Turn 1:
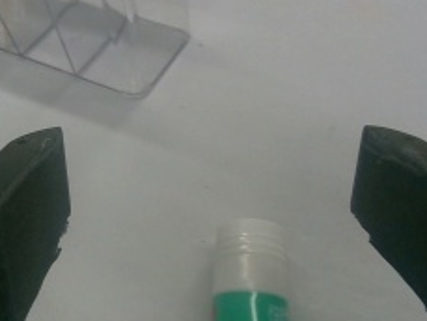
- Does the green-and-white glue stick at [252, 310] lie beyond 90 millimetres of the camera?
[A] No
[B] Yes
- [B] Yes
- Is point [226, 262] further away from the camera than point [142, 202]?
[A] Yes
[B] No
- [B] No
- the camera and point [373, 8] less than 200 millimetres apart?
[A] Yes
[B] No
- [B] No
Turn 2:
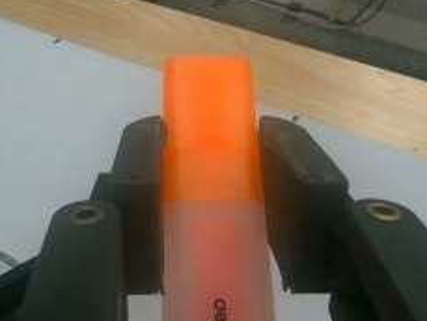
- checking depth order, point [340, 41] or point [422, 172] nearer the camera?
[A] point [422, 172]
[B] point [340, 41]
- [A] point [422, 172]
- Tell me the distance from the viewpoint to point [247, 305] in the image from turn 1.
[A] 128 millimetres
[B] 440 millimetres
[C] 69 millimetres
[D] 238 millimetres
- [A] 128 millimetres
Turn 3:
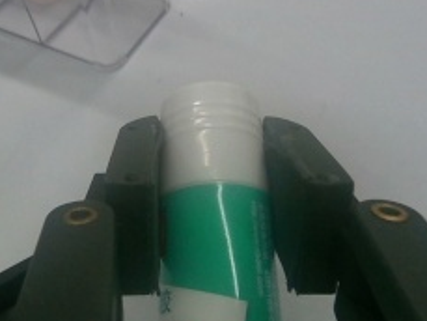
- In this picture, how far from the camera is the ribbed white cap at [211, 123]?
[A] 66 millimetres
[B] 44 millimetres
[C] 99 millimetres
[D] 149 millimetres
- [C] 99 millimetres
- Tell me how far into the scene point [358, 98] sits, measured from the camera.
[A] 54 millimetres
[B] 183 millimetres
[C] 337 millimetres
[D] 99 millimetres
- [B] 183 millimetres
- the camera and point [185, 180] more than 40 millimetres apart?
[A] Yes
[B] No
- [A] Yes
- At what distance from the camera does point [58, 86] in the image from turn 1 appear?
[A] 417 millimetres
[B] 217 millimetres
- [B] 217 millimetres
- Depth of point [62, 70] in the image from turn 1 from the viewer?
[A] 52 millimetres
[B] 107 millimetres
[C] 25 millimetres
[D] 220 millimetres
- [D] 220 millimetres
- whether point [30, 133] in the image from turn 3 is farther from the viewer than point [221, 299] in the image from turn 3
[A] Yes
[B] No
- [A] Yes
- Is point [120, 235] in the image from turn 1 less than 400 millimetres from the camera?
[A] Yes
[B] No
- [A] Yes
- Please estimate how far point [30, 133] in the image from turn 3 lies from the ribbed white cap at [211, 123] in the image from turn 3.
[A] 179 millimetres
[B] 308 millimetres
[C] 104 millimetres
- [C] 104 millimetres
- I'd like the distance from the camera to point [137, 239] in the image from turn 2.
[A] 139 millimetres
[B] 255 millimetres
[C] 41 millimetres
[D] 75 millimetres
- [D] 75 millimetres
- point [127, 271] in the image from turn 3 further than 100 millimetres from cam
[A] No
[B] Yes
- [A] No
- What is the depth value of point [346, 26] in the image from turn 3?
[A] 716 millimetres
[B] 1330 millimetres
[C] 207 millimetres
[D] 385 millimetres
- [C] 207 millimetres
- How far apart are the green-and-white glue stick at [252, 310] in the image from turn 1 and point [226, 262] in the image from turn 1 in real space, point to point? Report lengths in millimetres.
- 18 millimetres.
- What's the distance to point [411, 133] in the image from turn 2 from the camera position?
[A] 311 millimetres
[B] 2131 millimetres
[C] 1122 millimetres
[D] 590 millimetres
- [A] 311 millimetres
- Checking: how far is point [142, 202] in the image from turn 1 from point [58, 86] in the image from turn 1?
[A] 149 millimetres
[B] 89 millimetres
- [B] 89 millimetres
